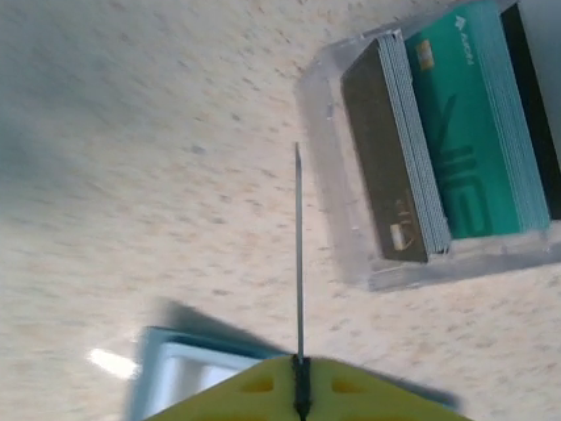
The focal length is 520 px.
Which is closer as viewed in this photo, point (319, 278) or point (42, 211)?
point (319, 278)

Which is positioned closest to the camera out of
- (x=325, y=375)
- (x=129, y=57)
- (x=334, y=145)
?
(x=325, y=375)

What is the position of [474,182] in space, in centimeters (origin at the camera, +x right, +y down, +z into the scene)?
(7.3, -1.1, 19.1)

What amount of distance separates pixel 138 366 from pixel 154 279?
0.048 meters

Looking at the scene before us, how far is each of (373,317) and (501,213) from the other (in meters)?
0.091

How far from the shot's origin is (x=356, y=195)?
25.2 centimetres

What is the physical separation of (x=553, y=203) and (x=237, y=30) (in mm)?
170

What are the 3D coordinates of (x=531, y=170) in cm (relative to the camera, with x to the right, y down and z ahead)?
(8.8, -1.4, 17.6)

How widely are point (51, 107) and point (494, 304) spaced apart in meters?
0.253

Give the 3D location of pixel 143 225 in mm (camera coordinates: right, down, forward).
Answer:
(-72, 8, 276)

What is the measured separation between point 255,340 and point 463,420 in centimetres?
20.3

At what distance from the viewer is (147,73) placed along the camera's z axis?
27.3 centimetres

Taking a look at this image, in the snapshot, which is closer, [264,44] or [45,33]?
[264,44]

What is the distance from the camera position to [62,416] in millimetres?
289

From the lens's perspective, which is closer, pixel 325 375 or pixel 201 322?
pixel 325 375

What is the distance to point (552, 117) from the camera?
186 millimetres

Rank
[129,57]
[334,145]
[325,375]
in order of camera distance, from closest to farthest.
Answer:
1. [325,375]
2. [334,145]
3. [129,57]

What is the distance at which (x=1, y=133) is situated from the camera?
29.3 cm

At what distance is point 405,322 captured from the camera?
0.248m

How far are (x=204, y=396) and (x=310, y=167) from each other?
0.187m

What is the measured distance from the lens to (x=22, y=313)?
293mm

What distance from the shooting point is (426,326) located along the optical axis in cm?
24.6

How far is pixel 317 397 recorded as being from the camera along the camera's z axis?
75mm
